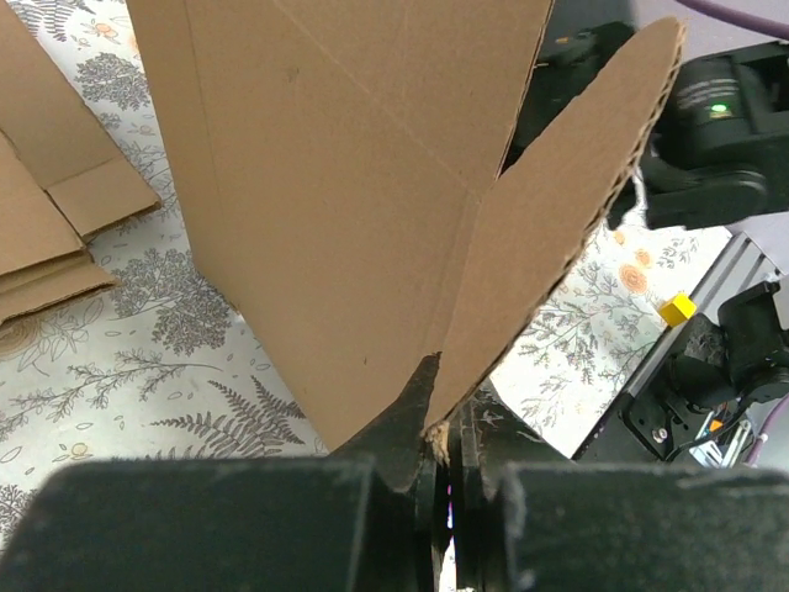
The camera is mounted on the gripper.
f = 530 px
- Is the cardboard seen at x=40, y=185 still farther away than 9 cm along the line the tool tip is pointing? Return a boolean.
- true
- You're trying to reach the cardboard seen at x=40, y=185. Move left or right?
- left
